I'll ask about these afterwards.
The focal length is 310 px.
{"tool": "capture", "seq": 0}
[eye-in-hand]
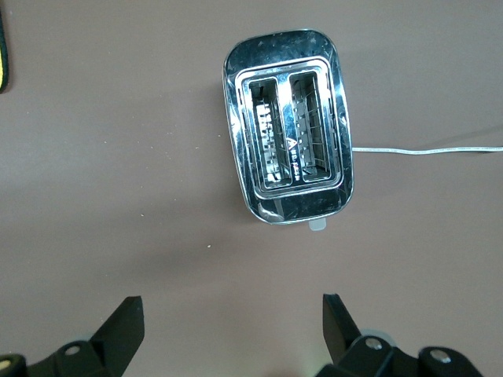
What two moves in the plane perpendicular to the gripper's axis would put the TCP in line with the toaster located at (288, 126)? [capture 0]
5.8 centimeters to the right; 11.4 centimeters up
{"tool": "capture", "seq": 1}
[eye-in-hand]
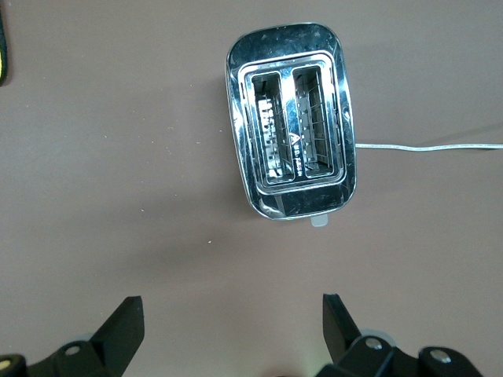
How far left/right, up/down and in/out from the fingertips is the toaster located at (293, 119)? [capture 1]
6.3 centimeters to the right; 12.3 centimeters up; 23.8 centimeters forward
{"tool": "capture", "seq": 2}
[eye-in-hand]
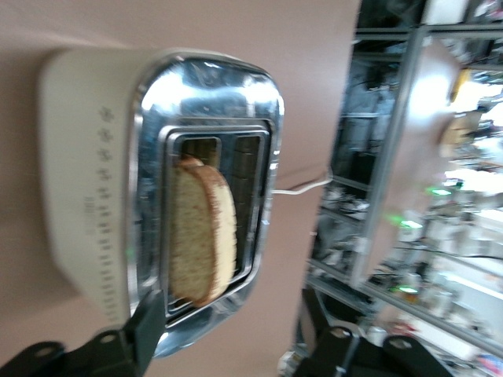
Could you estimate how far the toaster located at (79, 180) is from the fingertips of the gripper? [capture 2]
about 15.4 centimeters
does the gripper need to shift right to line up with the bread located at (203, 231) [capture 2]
nope
